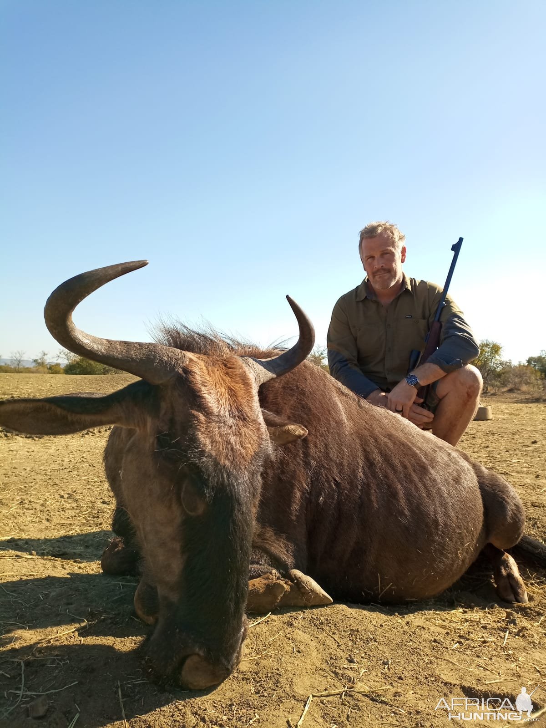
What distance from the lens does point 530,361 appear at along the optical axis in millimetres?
37906

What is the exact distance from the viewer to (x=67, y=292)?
7.93ft

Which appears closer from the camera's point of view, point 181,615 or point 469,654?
point 181,615

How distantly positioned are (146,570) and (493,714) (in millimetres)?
1829

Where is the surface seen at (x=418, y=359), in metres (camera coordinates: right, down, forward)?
(1.61, -0.05, 5.89)

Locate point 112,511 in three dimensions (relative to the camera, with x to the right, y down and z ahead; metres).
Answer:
(-1.80, 1.65, 5.98)

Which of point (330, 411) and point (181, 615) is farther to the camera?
point (330, 411)

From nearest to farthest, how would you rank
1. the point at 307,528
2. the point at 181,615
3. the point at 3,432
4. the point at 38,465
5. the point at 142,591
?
the point at 181,615 → the point at 142,591 → the point at 307,528 → the point at 38,465 → the point at 3,432

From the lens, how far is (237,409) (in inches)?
109

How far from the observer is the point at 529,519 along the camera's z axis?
18.5 feet

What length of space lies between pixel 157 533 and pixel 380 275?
164 inches

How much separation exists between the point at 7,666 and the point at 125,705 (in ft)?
2.15

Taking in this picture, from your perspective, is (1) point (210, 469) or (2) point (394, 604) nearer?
(1) point (210, 469)

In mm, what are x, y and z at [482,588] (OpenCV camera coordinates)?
(1819, 1939, 4617)

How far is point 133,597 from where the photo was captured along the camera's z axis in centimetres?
326

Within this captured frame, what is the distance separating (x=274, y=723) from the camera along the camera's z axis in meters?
2.20

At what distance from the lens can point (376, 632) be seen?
307 cm

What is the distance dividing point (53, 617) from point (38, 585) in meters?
0.57

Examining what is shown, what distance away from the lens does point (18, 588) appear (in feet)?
11.0

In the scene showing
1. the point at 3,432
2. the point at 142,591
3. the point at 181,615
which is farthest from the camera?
the point at 3,432

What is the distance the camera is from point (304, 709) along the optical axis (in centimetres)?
231

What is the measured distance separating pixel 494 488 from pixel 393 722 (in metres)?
2.90

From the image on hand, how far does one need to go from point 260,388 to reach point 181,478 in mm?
1442
